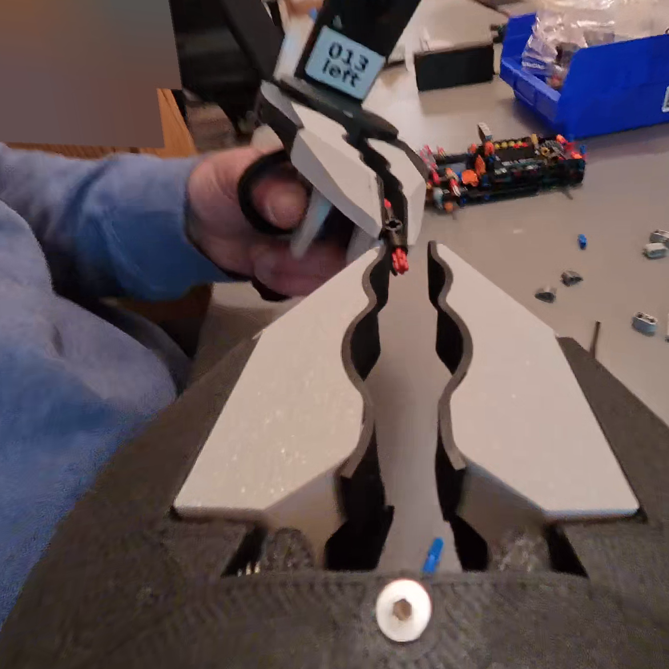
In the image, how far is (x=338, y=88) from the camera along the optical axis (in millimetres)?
270

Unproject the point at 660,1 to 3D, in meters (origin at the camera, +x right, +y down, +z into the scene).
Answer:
(0.330, -0.335, 0.381)

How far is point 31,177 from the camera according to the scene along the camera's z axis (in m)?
0.346

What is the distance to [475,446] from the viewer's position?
0.233 ft

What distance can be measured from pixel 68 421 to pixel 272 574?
21.6cm

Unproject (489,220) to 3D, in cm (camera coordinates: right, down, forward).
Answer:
(15.1, -10.9, 40.5)

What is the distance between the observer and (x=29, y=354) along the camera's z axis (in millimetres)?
234

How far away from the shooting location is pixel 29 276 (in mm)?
271

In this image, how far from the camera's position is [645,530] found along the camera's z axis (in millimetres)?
58

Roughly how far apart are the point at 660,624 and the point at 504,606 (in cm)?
1.6

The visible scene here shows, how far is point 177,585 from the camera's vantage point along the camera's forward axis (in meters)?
0.062

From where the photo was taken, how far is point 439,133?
572mm

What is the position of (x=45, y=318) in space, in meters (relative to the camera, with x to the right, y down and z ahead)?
(-0.139, -0.011, 0.261)

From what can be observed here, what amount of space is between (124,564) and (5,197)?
1.167 feet

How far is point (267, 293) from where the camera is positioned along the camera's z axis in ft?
0.987
